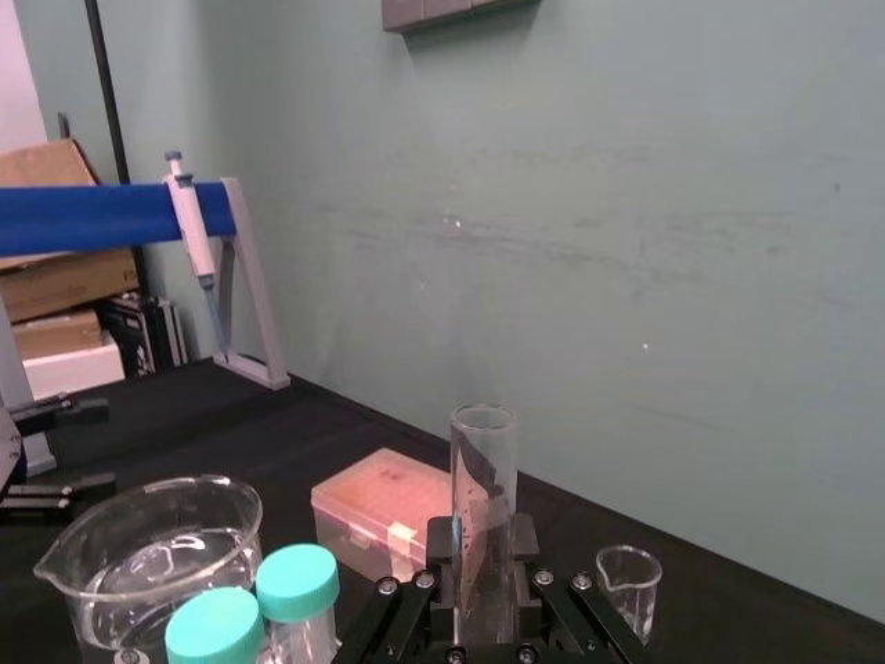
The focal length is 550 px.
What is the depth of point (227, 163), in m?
1.300
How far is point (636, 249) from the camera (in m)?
0.687
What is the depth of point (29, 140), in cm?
218.3
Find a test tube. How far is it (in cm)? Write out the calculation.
Location: (296, 581)
Endpoints: (259, 603), (333, 603)
Apparent size = 333 - 259 = 74 px
Real size: about 3.0 cm
Distance = focal length * real size / apparent size = 550 * 3.0 / 74 = 22.3 cm
